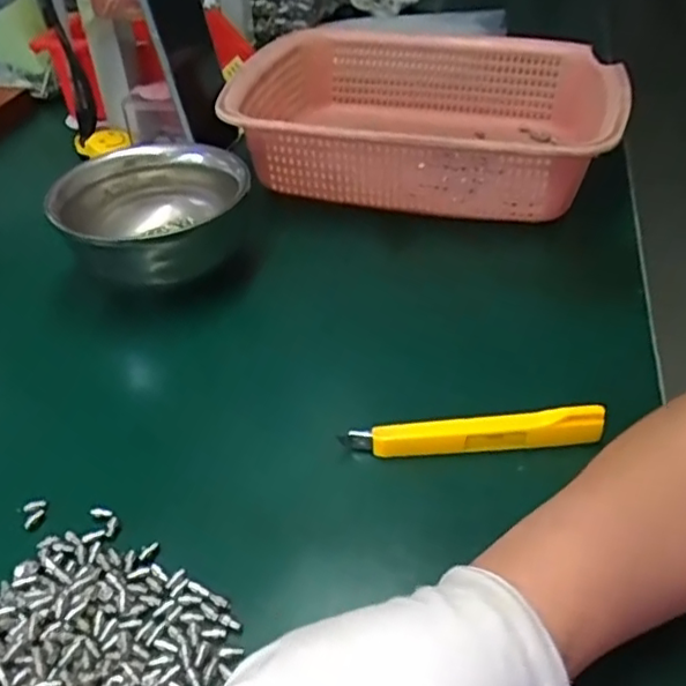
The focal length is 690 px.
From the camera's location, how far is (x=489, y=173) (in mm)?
473

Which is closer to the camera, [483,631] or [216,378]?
[483,631]

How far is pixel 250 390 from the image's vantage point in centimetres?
67.2

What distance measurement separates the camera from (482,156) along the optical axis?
459 mm

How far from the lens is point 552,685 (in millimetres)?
198

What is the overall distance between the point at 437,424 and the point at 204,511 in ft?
1.540

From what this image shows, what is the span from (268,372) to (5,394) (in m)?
0.301

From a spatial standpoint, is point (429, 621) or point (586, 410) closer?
point (429, 621)

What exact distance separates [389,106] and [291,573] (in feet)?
1.640

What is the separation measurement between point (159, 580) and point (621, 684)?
0.613 feet

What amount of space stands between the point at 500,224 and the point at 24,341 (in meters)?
0.510

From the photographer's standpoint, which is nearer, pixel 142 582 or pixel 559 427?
pixel 142 582

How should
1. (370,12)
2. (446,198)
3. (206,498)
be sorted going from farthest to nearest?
1. (370,12)
2. (206,498)
3. (446,198)

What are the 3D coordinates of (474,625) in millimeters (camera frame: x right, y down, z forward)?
(38, 82, 199)

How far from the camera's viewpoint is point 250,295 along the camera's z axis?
0.593 metres

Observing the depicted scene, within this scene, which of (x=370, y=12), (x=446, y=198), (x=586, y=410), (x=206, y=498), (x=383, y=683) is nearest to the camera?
(x=383, y=683)

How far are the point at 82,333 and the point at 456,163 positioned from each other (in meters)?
0.455

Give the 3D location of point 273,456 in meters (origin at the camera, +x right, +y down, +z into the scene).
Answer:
(-0.072, 0.117, 0.712)

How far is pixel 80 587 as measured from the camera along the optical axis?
288 mm

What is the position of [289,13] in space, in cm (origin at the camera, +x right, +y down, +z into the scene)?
(-6.5, -40.1, 83.8)

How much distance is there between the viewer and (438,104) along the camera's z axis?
630 millimetres

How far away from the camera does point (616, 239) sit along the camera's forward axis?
21.55 inches

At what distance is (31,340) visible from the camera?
2.392ft
